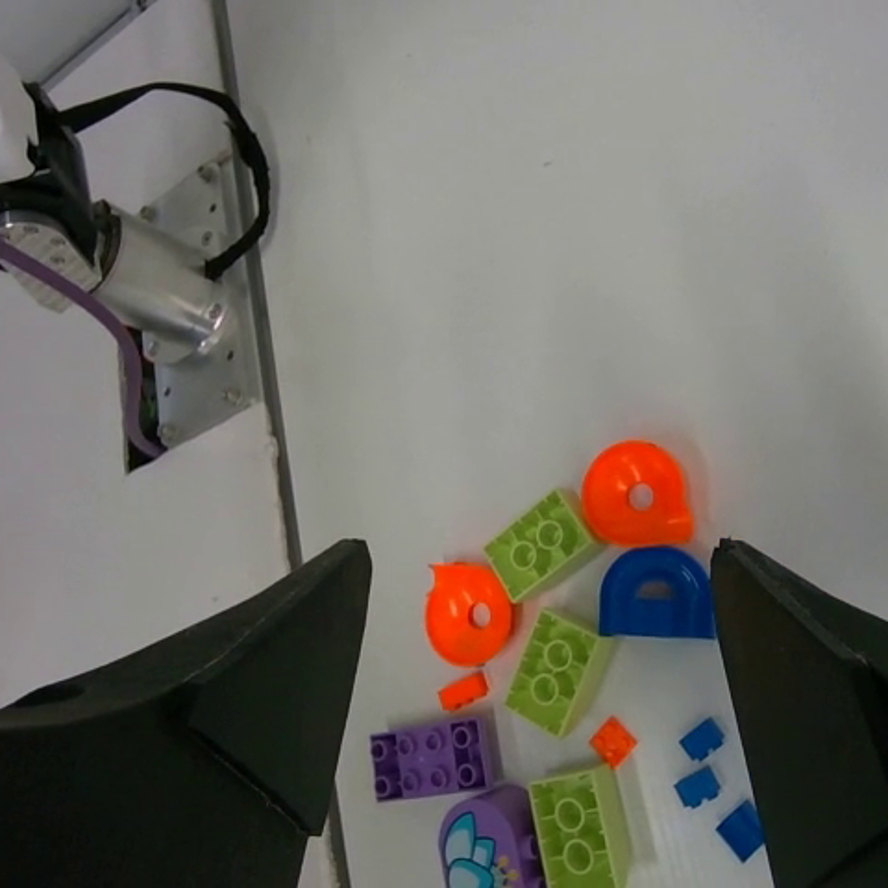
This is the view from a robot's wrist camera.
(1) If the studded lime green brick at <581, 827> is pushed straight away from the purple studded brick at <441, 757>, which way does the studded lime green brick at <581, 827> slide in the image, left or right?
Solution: Right.
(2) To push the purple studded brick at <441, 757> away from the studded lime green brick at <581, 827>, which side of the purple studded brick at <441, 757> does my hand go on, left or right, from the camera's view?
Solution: Right.
